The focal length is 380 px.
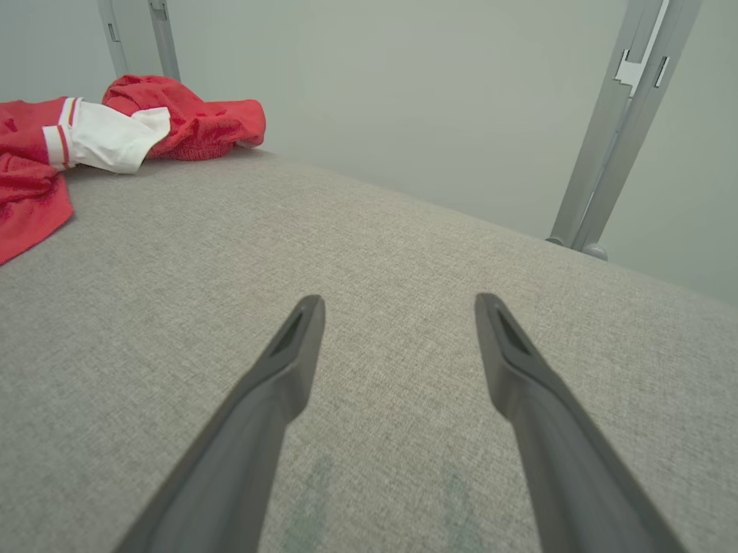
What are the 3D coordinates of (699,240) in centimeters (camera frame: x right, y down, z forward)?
(44.9, -5.0, 48.2)

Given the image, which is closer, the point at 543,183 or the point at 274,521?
the point at 274,521

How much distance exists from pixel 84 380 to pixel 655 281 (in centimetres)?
35.9

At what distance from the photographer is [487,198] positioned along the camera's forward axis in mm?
624

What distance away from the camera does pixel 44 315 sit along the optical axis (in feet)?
0.660

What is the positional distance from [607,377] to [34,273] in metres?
0.328

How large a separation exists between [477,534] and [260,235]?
222 millimetres

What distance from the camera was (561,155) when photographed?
531 mm

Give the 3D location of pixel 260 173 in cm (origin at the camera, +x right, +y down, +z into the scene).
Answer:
(-11.0, -10.4, 38.5)

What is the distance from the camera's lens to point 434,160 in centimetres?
65.1

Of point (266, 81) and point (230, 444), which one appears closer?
point (230, 444)

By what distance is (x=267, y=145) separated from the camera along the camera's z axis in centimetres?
87.2

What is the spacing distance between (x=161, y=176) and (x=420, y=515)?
1.193ft

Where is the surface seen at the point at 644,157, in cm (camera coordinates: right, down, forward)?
(36.9, -16.1, 48.2)

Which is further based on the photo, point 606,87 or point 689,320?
point 606,87

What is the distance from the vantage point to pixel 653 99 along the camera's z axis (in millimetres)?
447

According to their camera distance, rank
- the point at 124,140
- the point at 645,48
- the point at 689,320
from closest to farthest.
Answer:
the point at 689,320 < the point at 124,140 < the point at 645,48

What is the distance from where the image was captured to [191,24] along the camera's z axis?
84.7cm

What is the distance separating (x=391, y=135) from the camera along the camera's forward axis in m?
0.678

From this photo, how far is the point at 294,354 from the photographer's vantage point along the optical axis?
0.276ft

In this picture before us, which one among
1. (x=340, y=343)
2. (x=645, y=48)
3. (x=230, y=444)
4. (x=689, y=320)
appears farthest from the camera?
(x=645, y=48)

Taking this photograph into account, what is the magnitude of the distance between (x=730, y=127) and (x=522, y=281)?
0.414 m

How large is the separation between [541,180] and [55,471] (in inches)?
23.96
